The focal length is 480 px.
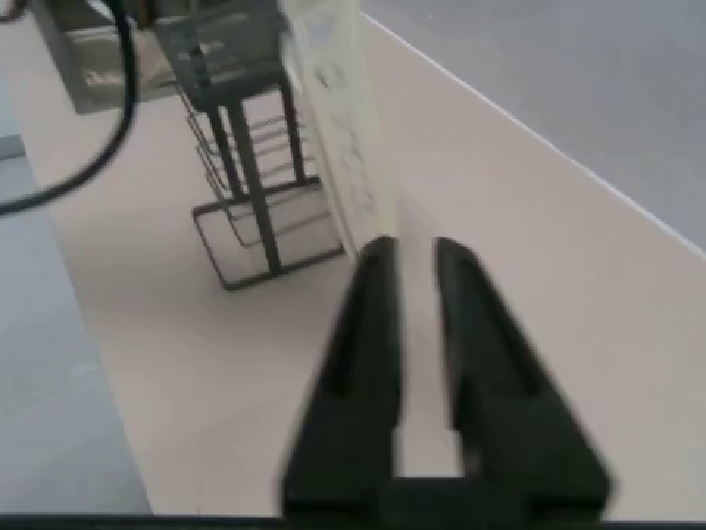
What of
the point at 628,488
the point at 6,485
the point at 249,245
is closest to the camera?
the point at 628,488

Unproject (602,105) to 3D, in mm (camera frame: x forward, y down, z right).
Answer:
(558, -192, 300)

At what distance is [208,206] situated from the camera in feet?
1.714

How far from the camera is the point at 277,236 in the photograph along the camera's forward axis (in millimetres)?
504

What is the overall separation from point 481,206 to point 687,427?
11.42 inches

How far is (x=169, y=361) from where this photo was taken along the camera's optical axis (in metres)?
0.413

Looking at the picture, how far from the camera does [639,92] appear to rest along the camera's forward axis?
1.690 feet

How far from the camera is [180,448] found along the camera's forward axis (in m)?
0.368

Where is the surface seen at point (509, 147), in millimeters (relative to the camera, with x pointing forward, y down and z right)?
(618, -154, 206)

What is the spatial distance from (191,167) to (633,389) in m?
0.511

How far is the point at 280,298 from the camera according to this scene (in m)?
0.455

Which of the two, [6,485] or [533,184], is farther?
[6,485]

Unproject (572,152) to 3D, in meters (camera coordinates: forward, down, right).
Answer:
(0.614, -0.148, 0.289)

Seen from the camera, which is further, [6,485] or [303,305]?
[6,485]

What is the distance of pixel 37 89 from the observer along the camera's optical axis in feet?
2.166

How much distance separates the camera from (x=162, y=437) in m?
0.373

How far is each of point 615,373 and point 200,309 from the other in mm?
377

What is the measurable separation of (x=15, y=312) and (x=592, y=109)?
1.508 metres

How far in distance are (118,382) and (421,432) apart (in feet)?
0.813

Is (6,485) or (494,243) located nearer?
(494,243)

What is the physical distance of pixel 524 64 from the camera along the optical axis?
62.4 centimetres

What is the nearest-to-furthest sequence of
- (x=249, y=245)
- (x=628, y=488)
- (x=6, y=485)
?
(x=628, y=488) < (x=249, y=245) < (x=6, y=485)

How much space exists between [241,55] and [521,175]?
0.370 metres
